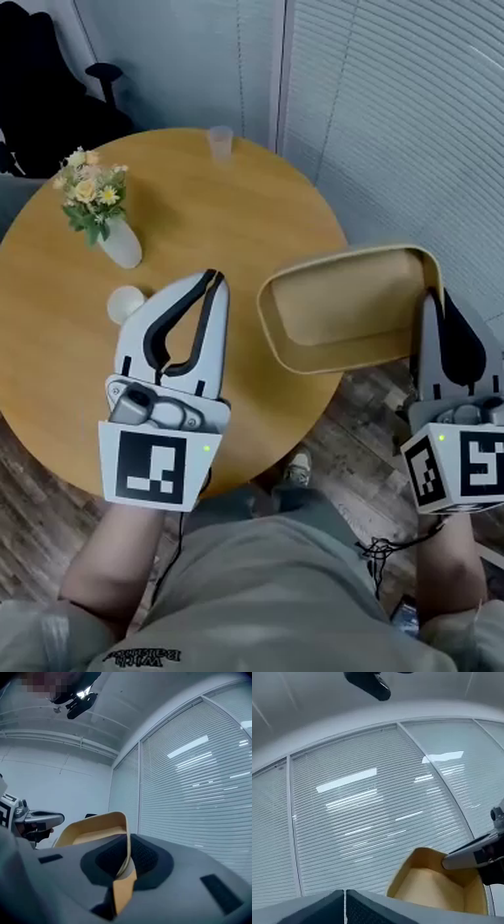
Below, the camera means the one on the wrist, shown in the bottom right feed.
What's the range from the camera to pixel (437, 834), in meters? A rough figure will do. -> 0.77
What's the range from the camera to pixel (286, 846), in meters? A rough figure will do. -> 0.66
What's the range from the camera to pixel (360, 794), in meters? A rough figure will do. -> 0.89
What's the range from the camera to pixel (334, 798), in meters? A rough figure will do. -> 0.87
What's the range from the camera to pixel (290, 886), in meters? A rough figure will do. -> 0.53
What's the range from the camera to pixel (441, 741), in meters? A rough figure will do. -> 1.24
